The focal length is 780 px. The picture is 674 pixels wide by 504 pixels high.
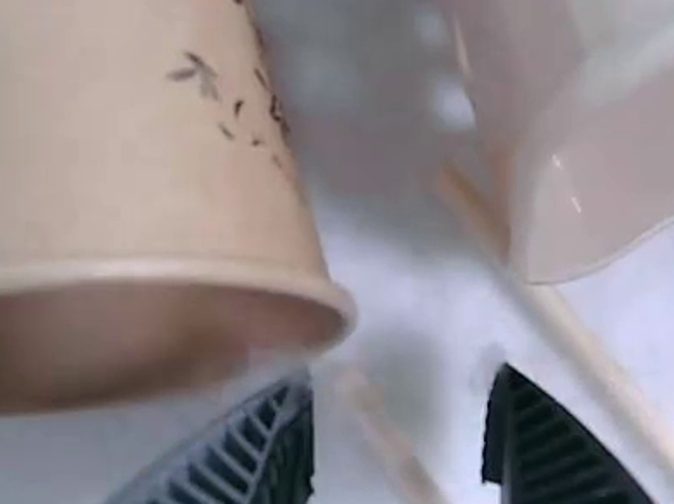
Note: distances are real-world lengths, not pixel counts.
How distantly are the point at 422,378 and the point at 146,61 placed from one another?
8.0 cm

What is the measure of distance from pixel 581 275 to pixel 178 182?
0.282 feet

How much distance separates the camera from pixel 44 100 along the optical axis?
0.267 feet

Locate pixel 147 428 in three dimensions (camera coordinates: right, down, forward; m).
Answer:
(-0.035, 0.033, 0.146)

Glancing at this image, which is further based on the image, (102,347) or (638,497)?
(102,347)

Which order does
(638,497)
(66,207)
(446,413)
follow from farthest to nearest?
(446,413) > (638,497) > (66,207)

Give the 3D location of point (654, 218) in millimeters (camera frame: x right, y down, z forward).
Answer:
(58, -6, 141)

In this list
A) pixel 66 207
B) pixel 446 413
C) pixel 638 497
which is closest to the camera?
pixel 66 207

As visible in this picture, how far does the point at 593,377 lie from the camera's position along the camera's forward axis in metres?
0.139

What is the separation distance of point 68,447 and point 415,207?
79 mm

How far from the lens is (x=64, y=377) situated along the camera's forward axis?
0.139 metres

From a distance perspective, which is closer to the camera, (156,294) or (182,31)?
(182,31)

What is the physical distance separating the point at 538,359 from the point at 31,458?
0.095 meters

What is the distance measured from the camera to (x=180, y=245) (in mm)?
79

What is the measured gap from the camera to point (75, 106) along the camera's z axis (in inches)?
3.23

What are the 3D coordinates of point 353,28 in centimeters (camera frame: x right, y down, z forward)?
(0.3, -4.5, 15.6)

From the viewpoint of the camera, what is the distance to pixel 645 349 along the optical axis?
13.9 centimetres

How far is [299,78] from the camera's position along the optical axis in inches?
6.11

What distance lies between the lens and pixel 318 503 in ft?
0.461

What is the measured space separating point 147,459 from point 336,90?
79mm

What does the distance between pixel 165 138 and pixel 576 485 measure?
0.067 metres

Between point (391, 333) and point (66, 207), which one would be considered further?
point (391, 333)

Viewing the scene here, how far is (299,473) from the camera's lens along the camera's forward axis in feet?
0.385
